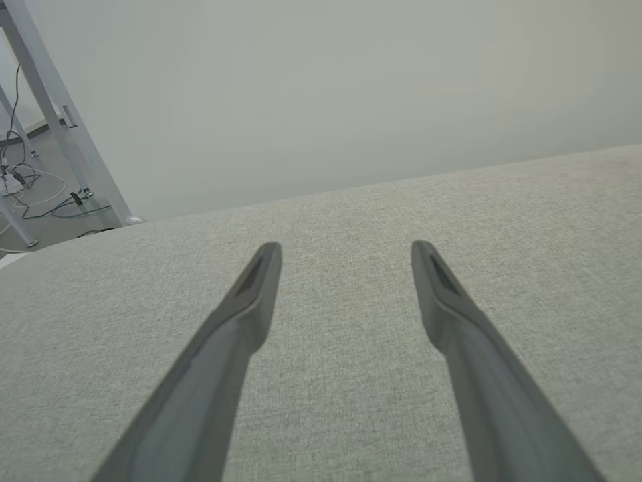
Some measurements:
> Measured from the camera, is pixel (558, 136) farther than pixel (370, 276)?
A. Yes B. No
A
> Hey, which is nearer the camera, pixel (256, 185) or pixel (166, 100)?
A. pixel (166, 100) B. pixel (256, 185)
A
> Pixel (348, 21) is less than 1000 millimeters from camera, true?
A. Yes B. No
A
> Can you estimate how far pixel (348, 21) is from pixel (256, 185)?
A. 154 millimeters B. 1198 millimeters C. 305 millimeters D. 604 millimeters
C
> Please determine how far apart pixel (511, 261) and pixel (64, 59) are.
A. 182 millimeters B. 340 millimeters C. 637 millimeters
C
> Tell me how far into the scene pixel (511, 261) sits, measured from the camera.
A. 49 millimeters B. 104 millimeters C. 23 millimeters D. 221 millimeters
D
